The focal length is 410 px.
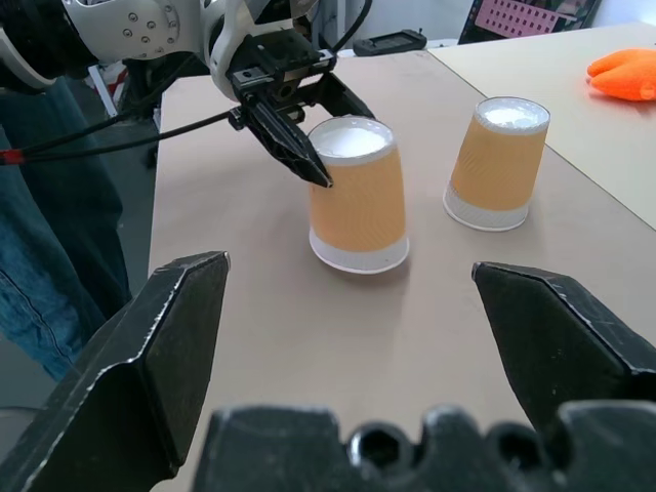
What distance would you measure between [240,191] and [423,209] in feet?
0.539

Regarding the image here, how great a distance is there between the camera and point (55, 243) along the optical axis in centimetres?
72.4

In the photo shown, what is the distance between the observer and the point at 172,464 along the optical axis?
6.7cm

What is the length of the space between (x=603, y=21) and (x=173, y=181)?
0.898 metres

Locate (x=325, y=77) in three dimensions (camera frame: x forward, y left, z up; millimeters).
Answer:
(297, -2, 122)

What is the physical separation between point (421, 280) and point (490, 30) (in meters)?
0.982

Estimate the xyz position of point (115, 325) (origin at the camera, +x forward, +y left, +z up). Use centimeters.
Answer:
(6.3, 3.2, -1.3)

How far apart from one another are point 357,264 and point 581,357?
21.8 cm

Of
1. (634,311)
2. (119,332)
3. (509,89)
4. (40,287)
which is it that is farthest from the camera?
(40,287)

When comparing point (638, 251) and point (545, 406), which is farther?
point (638, 251)

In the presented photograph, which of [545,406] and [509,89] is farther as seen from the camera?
[509,89]

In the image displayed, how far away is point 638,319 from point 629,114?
1.077ft

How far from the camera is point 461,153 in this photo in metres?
0.323

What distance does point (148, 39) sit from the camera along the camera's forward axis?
283mm

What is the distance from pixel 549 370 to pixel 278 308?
21.6 cm

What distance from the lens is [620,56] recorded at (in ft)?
1.678

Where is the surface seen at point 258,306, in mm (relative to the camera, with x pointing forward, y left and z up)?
(277, 44, -43)

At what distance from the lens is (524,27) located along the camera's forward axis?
933 millimetres

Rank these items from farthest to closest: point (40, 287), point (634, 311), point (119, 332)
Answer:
point (40, 287)
point (634, 311)
point (119, 332)

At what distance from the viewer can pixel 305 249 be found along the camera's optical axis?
1.038ft

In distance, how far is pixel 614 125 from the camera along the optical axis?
0.454m

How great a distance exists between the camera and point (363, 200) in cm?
25.3

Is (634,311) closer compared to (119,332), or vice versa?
(119,332)
